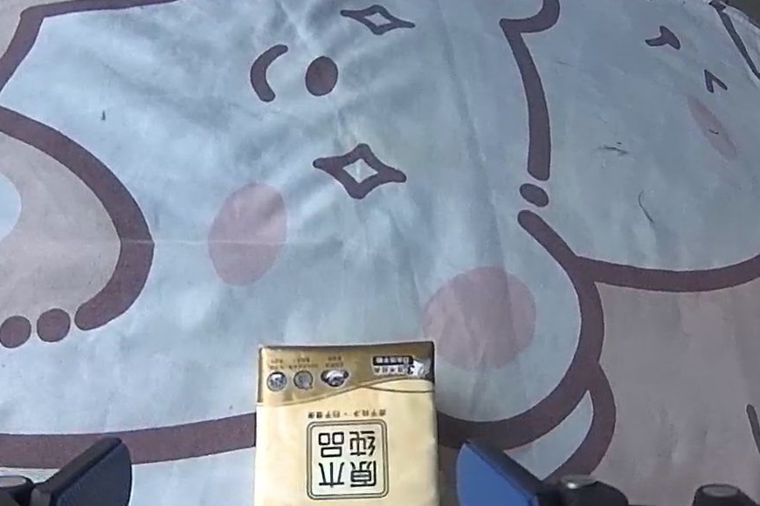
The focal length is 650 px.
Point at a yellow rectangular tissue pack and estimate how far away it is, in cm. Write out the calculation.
Pixel: (348, 419)
Endpoints: (255, 468), (437, 465)
Apparent size = sqrt((437 - 255)^2 + (468 - 465)^2) = 182 px
Physical size: about 5.3 cm
Depth = focal length * physical size / apparent size = 650 * 5.3 / 182 = 18.9 cm
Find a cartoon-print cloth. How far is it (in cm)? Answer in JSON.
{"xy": [120, 119], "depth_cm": 25.7}
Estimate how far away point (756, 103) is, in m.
0.368
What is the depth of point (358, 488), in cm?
18.0
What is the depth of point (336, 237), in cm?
24.9
